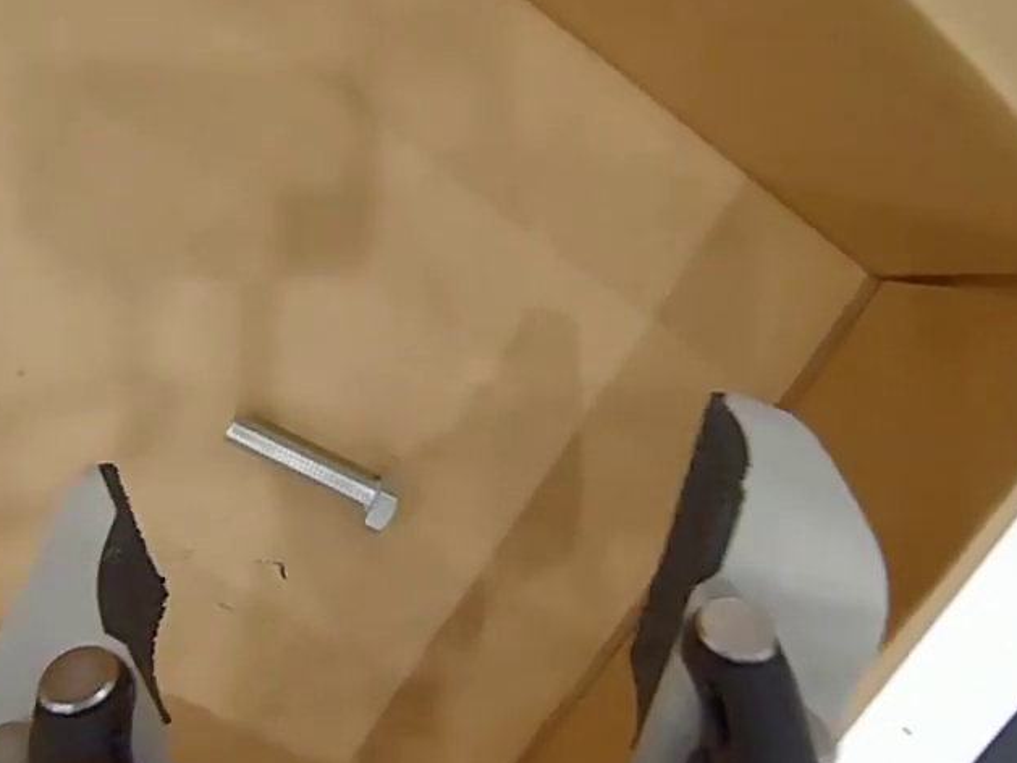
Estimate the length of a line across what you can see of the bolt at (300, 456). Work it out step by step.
Actual size ≈ 4.0 cm
Opposite edges: (239, 418), (395, 516)
Size in the image = √((395 − 239)² + (516 − 418)²) = 184 px
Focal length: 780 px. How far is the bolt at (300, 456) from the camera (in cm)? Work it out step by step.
Depth = focal length × actual size ÷ size in the image = 780 × 4.0 ÷ 184 = 17.0 cm
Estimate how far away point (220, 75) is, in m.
0.151
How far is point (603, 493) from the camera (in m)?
0.189
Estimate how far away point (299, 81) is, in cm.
15.3
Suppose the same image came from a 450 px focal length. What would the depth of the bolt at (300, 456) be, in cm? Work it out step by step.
Depth = focal length × actual size ÷ size in the image = 450 × 4.0 ÷ 184 = 9.8 cm
